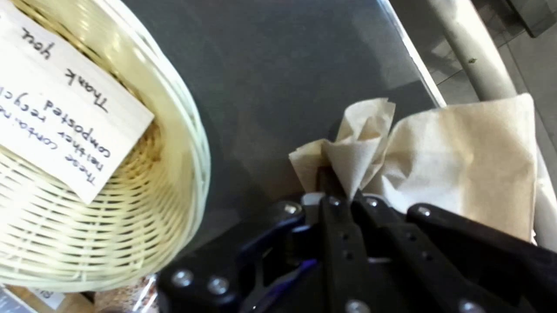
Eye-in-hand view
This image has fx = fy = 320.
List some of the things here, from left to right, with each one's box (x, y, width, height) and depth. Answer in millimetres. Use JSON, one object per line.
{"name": "white handwritten paper note", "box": [0, 0, 154, 204], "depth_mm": 179}
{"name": "white wicker basket", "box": [0, 0, 210, 292], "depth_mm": 189}
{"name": "metal pipe", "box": [426, 0, 91, 101], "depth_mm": 237}

